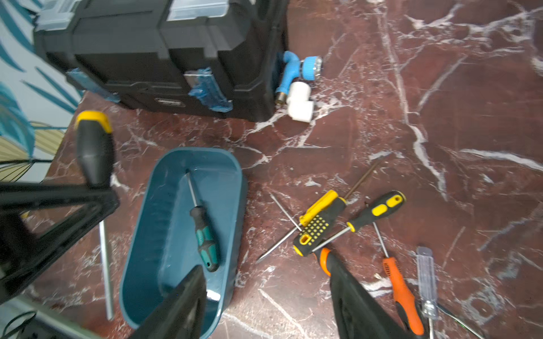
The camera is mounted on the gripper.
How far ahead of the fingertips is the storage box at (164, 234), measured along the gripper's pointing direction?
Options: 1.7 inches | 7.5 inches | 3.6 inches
7.5 inches
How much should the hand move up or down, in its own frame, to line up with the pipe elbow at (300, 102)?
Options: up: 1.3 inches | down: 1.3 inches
up: 1.3 inches
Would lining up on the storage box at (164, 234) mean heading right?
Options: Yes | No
No
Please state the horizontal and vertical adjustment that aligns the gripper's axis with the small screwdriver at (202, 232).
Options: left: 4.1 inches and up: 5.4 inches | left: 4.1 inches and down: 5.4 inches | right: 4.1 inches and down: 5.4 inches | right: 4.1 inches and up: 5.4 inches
left: 4.1 inches and down: 5.4 inches
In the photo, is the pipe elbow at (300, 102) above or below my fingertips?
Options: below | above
above
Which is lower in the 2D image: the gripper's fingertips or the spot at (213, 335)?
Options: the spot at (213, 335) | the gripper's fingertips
the spot at (213, 335)
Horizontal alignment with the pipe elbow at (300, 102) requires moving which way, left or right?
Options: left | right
right
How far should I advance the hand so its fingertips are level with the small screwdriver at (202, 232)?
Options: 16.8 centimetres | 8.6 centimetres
16.8 centimetres
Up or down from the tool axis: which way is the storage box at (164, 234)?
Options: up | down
down
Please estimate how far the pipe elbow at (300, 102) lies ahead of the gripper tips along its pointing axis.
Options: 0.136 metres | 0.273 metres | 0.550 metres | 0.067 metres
0.273 metres
